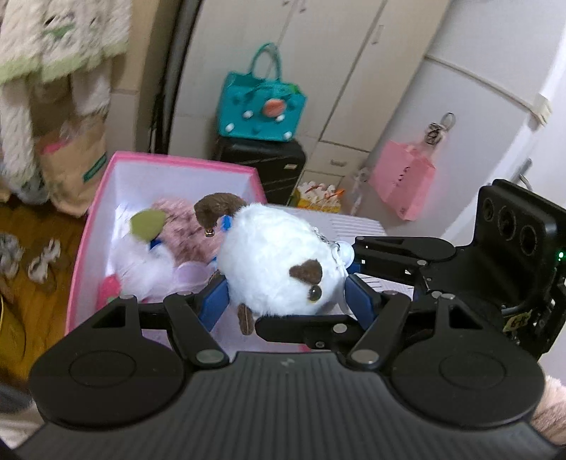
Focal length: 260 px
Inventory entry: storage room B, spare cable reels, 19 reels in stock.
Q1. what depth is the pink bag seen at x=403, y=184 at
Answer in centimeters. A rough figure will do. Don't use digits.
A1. One hundred six centimetres

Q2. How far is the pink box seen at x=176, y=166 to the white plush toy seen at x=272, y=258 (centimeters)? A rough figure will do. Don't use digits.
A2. Twenty-six centimetres

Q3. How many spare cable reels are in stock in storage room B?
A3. There are 19 reels in stock.

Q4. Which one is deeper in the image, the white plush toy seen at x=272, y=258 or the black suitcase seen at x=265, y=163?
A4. The black suitcase

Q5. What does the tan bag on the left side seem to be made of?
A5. The tan bag seems to be made of paper.

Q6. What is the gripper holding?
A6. The gripper is holding a white plush animal with brown patches.

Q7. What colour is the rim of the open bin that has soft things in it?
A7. The rim of the bin is pink.

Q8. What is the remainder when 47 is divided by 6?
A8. The remainder is 5.

